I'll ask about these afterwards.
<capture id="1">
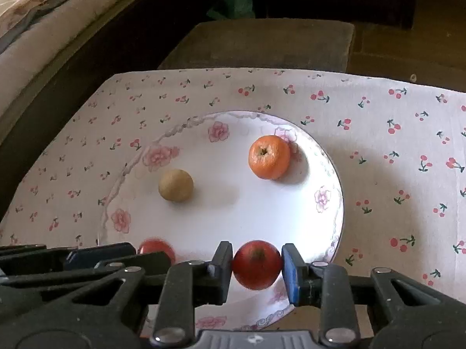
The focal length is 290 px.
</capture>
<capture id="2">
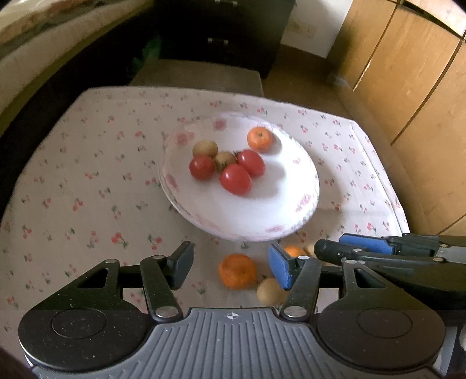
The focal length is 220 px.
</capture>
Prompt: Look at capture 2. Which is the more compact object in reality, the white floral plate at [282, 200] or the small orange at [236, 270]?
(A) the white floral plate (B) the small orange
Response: (B)

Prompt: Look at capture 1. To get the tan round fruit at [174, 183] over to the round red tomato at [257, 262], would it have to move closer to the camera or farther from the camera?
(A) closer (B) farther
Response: (A)

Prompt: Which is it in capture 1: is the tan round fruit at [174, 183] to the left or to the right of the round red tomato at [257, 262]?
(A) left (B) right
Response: (A)

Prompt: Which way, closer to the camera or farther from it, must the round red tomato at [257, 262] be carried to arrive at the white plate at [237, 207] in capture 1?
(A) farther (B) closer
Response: (A)

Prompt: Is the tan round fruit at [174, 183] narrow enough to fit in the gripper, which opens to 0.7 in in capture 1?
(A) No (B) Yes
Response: (A)

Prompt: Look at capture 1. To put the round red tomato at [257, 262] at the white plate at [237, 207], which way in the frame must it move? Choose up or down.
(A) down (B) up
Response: (B)

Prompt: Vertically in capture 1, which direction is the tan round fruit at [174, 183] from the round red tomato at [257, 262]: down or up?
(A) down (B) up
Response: (B)

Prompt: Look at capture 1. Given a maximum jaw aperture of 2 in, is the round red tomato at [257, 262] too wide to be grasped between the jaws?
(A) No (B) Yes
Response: (A)

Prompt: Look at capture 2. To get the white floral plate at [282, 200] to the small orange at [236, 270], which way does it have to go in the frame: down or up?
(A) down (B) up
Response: (A)

